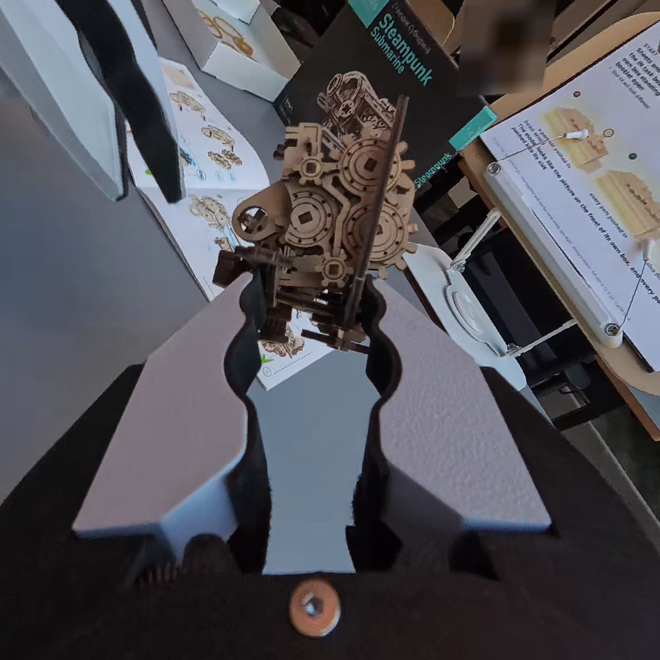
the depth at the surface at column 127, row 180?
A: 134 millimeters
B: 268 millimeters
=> A
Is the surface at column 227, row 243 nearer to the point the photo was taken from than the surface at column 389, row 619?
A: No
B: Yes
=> A
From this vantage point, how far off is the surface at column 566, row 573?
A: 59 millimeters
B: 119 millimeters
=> A
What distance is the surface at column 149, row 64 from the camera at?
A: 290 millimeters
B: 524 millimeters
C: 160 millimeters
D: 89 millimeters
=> C
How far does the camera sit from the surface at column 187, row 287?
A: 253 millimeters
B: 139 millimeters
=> A
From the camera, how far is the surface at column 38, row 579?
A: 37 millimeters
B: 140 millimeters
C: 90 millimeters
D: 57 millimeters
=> D
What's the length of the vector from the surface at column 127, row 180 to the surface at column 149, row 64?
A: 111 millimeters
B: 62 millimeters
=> B
